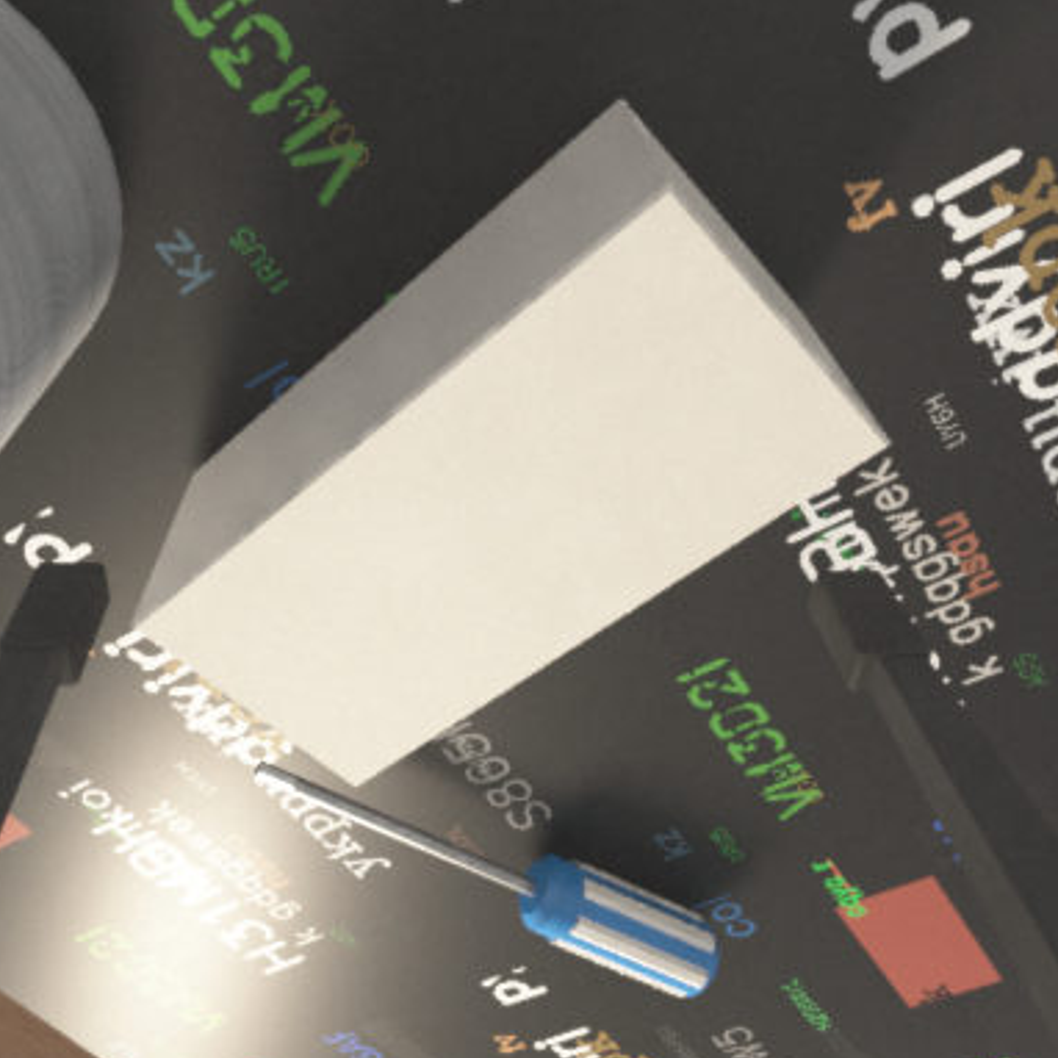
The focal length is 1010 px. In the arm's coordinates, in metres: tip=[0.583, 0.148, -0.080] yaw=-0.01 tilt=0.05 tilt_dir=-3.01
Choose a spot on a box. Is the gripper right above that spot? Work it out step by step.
Box: pixel (502, 461)
Where the gripper would land: (462, 506)
Offset right in the image ≈ 0.006 m
Offset up in the image ≈ 0.008 m
Image right, in the arm's axes = (cos(yaw), sin(yaw)) = (cos(-0.01), sin(-0.01)) = (1.000, -0.010)
Image up, in the arm's axes = (-sin(yaw), cos(yaw)) = (0.010, 1.000)
Move = offset right · image right + offset up · image up = 0.006 · (1.000, -0.010) + 0.008 · (0.010, 1.000) = (0.006, 0.008) m
Goal = tip + move = (0.583, 0.148) + (0.006, 0.008) = (0.589, 0.156) m
Length of the move = √(0.006² + 0.008²) = 0.010 m
Lined up (within 0.02 m)? 0.010 < 0.02, so yes
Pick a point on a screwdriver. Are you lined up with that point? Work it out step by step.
Screwdriver: pixel (563, 901)
Where the gripper would land: (462, 506)
Offset right in the image ≈ 0.033 m
Offset up in the image ≈ -0.150 m
Image right, in the arm's axes = (cos(yaw), sin(yaw)) = (cos(-0.01), sin(-0.01)) = (1.000, -0.010)
Image up, in the arm's axes = (-sin(yaw), cos(yaw)) = (0.010, 1.000)
Move = offset right · image right + offset up · image up = 0.033 · (1.000, -0.010) + (-0.150) · (0.010, 1.000) = (0.032, -0.150) m
Goal = tip + move = (0.583, 0.148) + (0.032, -0.150) = (0.615, -0.002) m
Length of the move = √(0.032² + (-0.150)²) = 0.153 m
Lined up (within 0.02 m)? 0.153 ≥ 0.02, so no
